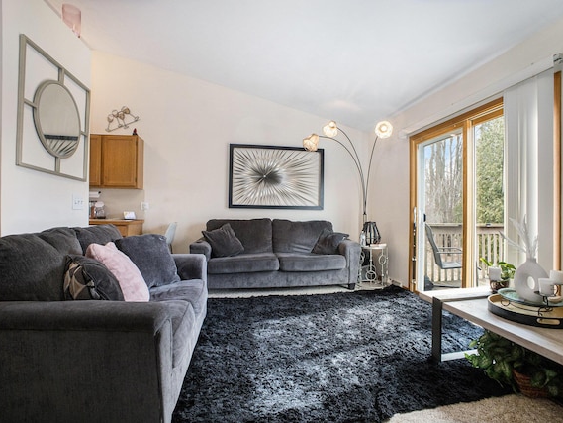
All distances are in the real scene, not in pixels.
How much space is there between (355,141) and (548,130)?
2812 millimetres

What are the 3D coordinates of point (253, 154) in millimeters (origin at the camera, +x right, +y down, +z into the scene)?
(-430, -902, 4241)

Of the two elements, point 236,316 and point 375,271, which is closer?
point 236,316

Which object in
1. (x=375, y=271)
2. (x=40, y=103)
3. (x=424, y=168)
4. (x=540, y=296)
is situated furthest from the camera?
(x=375, y=271)

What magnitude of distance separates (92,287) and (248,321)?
1.40 m

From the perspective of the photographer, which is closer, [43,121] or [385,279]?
[43,121]

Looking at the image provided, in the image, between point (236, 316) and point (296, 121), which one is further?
point (296, 121)

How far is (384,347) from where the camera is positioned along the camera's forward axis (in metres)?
1.90

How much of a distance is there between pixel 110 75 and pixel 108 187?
167 centimetres

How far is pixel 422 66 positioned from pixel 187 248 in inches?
149

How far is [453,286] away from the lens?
3.36 metres

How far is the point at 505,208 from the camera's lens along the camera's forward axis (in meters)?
2.13

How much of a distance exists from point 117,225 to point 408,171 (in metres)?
3.83

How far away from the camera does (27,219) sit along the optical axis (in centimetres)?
178

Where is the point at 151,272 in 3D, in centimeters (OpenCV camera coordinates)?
(-92, 44, 194)

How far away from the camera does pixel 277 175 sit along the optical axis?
14.1ft

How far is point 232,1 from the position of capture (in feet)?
7.69

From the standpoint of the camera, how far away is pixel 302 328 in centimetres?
221

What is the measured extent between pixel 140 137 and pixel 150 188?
77 centimetres

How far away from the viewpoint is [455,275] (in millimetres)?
3442

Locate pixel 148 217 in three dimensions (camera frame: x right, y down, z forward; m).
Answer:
(-1.98, 0.09, 4.07)

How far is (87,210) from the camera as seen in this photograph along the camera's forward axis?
251 cm

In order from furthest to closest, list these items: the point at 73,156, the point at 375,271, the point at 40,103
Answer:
1. the point at 375,271
2. the point at 73,156
3. the point at 40,103
